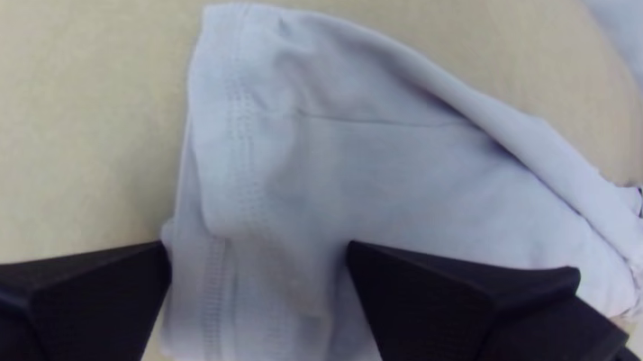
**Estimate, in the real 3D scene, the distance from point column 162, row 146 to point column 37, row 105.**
66 millimetres

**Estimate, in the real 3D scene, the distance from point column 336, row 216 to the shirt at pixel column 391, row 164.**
31 millimetres

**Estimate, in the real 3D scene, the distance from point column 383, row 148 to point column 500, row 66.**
115 millimetres

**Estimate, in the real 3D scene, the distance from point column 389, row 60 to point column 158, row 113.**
95 millimetres

